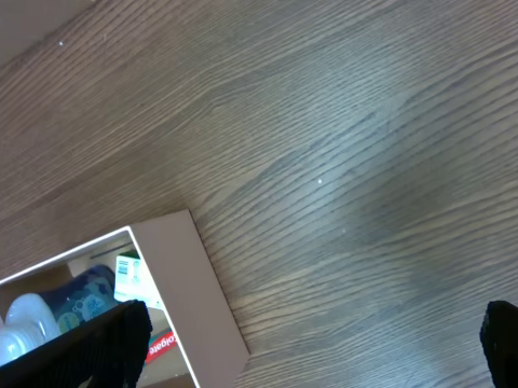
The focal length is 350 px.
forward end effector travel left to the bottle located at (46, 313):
17.9 centimetres
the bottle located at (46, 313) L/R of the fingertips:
left
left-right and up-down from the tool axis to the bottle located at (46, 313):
25.3 centimetres to the left, 17.1 centimetres down
